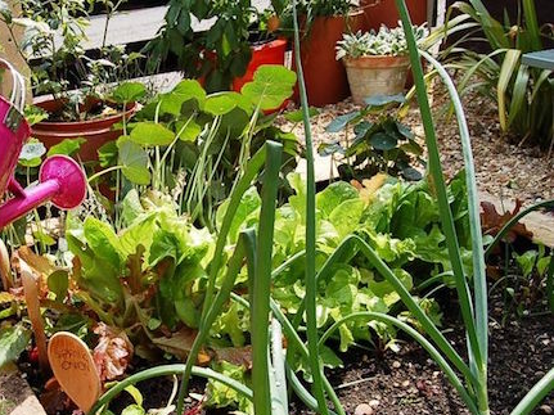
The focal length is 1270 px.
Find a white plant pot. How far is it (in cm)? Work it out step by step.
Position in the image: (375, 76)
Edges: (348, 80), (408, 72)
Apparent span = √((408 - 348)² + (80 - 72)²) = 61 px
Actual span ≈ 15.0 cm
Distance = focal length · actual span / apparent span = 1270 · 15.0 / 61 = 312.3 cm
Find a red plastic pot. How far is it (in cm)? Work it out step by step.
Position in the image: (264, 59)
Edges: (238, 91), (277, 40)
Apparent span = √((277 - 238)² + (91 - 40)²) = 64 px
Actual span ≈ 16.0 cm
Distance = focal length · actual span / apparent span = 1270 · 16.0 / 64 = 317.5 cm
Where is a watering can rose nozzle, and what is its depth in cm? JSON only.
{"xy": [49, 188], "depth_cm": 141.5}
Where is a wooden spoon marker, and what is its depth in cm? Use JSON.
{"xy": [80, 384], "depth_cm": 135.2}
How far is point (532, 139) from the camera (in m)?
2.694
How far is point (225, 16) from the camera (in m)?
2.736
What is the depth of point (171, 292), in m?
1.575
